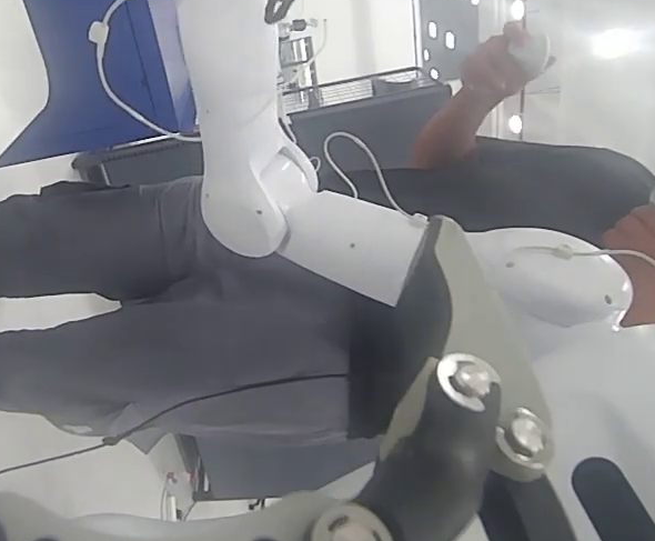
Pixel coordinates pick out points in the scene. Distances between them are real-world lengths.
The distance of pixel x=384, y=13 from pixel x=390, y=531 is about 6.41 m.
The distance of pixel x=608, y=476 from pixel x=179, y=107 is about 0.69 m.
The distance of pixel x=646, y=101 from pixel x=452, y=33 is about 1.85 m.
The z-distance from the camera to pixel x=384, y=13 is 5.81 m.
Between pixel x=390, y=531 and pixel x=608, y=476, the one closer to the camera is pixel x=390, y=531.
Of the pair pixel x=452, y=33 and pixel x=179, y=107, the one farther out is pixel x=452, y=33.
The camera is separated from pixel x=581, y=491 by 0.31 m.
The range from the camera to pixel x=646, y=101 is 4.93 m.
